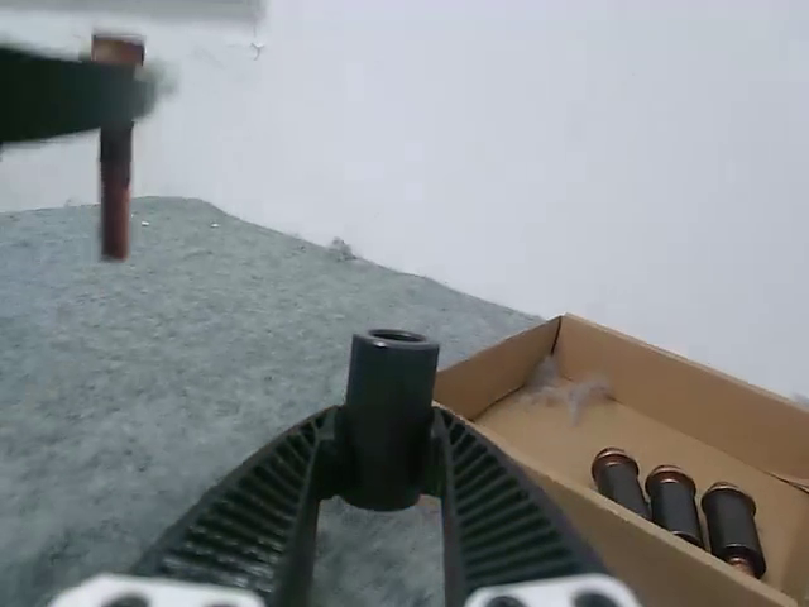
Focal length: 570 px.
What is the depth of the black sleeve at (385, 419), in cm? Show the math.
Actual span ~ 1.8 cm
Edge pixels: (344, 415), (429, 425)
Apparent span = sqrt((429 - 344)**2 + (425 - 415)**2) = 86 px
Distance from the camera = focal length * actual span / apparent span = 570 * 1.8 / 86 = 11.9 cm
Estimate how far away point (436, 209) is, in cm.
55.5
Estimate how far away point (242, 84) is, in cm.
64.8
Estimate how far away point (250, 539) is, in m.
0.083
